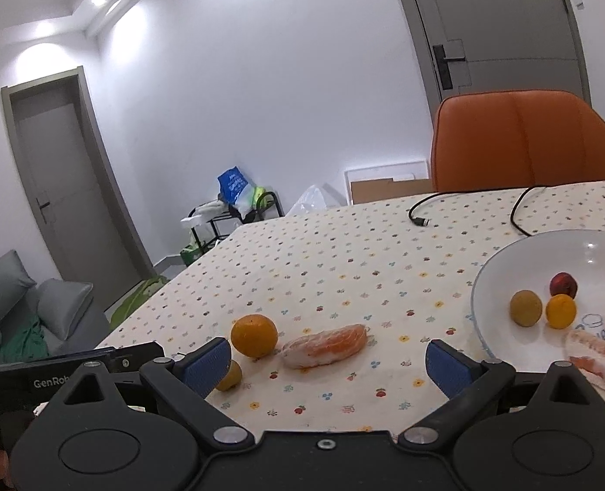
From the viewpoint of this photo, the point at (150, 91) is 6.8 feet away.
From the viewpoint of this photo, the point at (246, 50) is 5.5 feet away.
From the viewpoint of this photo, the point at (282, 91) is 5.6 feet away.
From the viewpoint of this photo, the point at (245, 177) is 6.8 feet away.
From the viewpoint of this photo, the point at (435, 155) is 1.8 feet away.
From the viewpoint of this photo, the point at (357, 9) is 4.4 feet away.
The distance from the camera to the point at (141, 159) is 7.9 feet.
